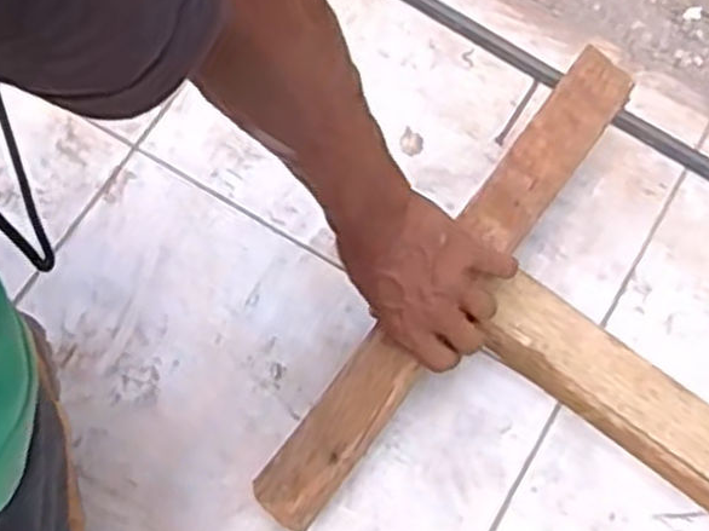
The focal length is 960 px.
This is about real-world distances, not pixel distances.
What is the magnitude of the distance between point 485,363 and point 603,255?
0.446ft

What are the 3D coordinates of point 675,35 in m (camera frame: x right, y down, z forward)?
(0.286, -0.204, 0.868)

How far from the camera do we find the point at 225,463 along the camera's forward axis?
71.0 centimetres

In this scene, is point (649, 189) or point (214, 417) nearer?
point (214, 417)

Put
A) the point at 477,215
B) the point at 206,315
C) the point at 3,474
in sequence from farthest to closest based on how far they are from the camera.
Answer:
the point at 206,315 → the point at 477,215 → the point at 3,474

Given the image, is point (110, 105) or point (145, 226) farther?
point (145, 226)

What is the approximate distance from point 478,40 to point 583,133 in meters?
0.205

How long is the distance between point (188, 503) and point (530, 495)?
253 mm

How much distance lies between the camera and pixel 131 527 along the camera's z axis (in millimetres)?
691

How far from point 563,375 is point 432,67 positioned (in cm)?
30.0

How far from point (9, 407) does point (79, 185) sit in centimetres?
37.6

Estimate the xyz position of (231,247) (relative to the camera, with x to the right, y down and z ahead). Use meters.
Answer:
(-0.098, -0.014, 0.769)

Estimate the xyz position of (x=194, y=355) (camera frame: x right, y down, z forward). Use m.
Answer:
(-0.124, 0.069, 0.740)

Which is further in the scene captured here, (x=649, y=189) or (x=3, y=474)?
(x=649, y=189)

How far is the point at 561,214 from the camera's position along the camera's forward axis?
800 mm

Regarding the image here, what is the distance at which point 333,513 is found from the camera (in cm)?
70.4

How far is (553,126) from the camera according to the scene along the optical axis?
0.687m

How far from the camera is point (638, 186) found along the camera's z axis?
32.08 inches

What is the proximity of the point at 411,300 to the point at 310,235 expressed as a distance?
189mm

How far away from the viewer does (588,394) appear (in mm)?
712

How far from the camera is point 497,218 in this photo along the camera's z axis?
26.47 inches

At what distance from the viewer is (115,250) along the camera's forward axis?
0.764m

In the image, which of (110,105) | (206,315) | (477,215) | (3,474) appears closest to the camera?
(110,105)
